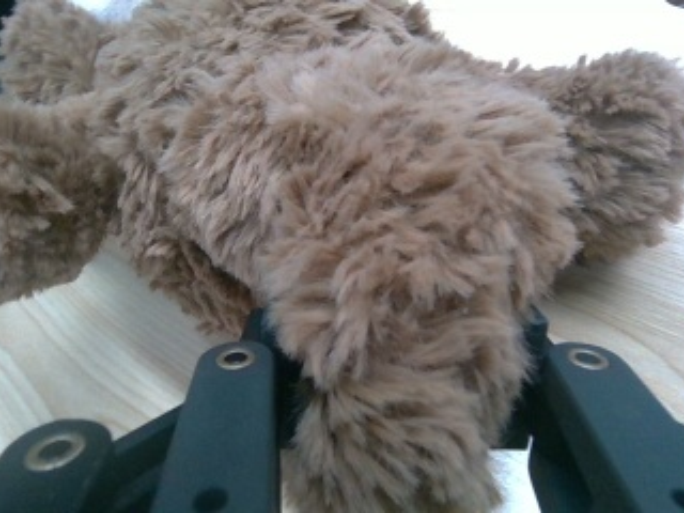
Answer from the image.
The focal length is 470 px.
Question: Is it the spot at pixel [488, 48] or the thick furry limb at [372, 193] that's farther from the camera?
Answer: I think the spot at pixel [488, 48].

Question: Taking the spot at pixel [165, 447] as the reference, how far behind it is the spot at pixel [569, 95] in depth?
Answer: The spot at pixel [569, 95] is farther by 0.086 m.

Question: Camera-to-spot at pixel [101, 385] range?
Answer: 0.196 m or so.

